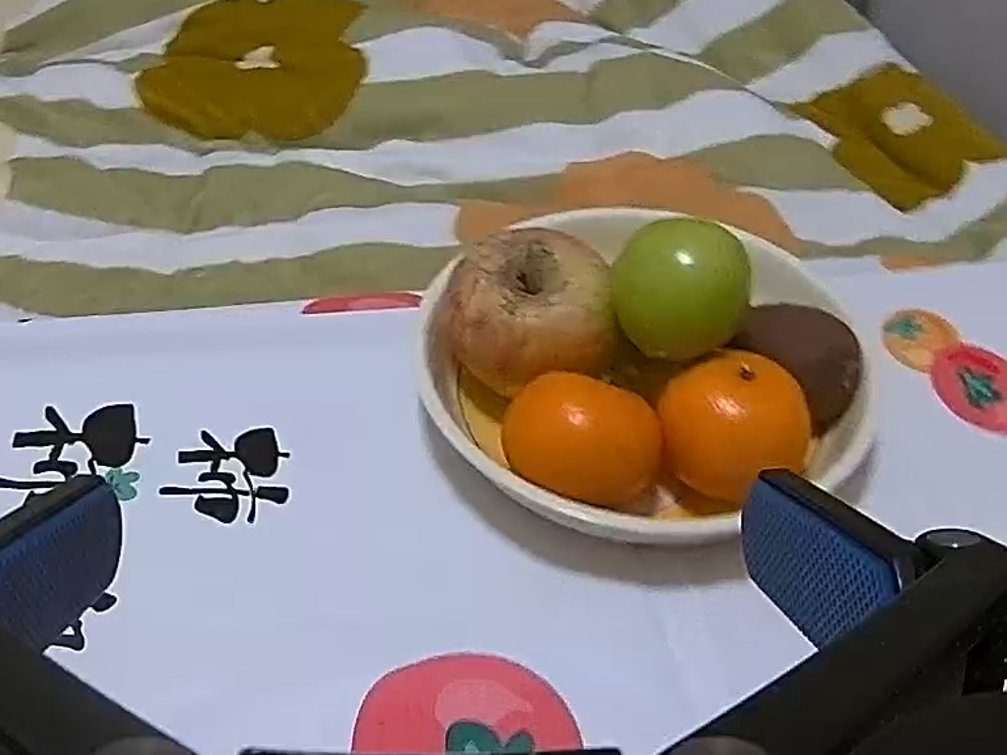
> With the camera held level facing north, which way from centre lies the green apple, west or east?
east
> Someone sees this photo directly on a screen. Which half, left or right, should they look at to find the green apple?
right
